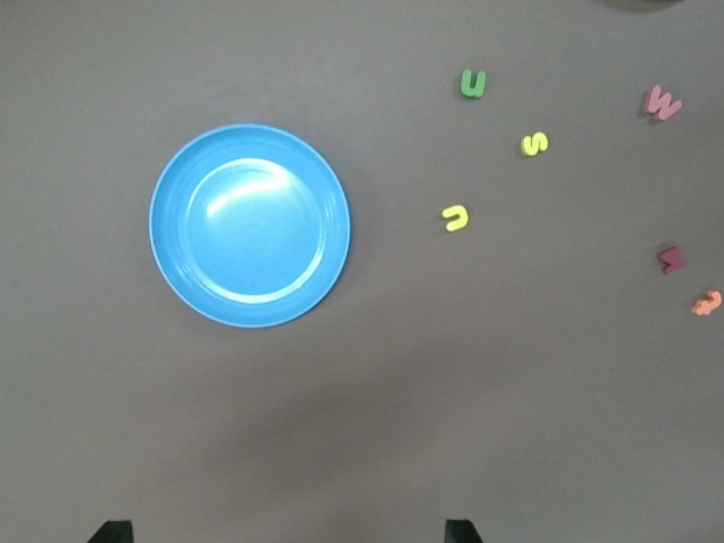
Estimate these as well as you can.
Is the blue plate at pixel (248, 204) left or right of the gripper, and by how much?
Answer: 7 centimetres left
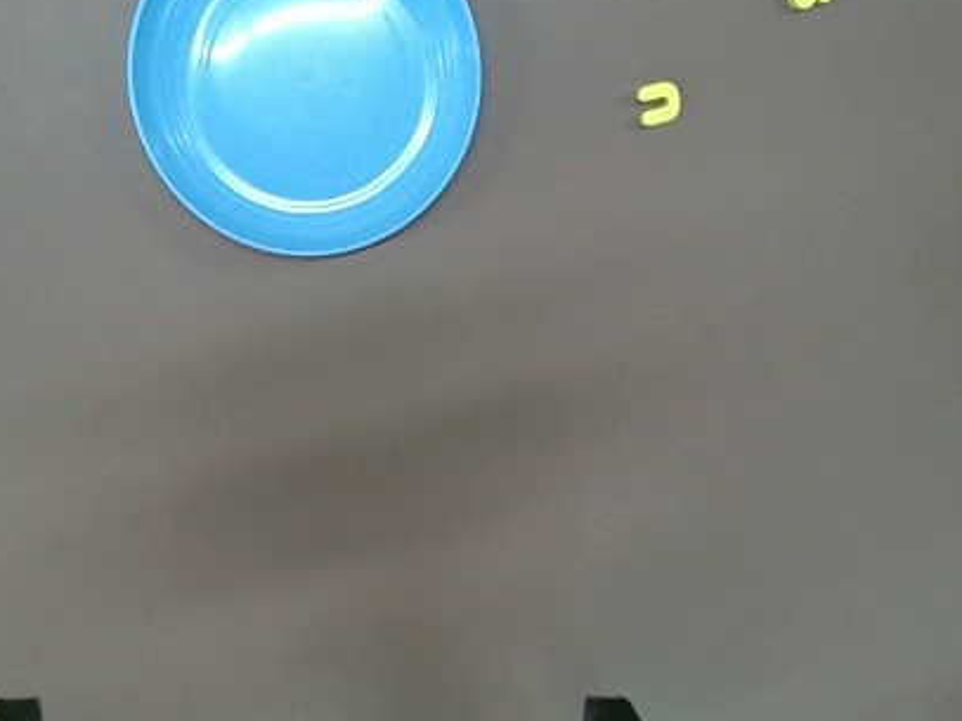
Is the blue plate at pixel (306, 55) left or right of the gripper, and by how much?
Answer: 3 centimetres left
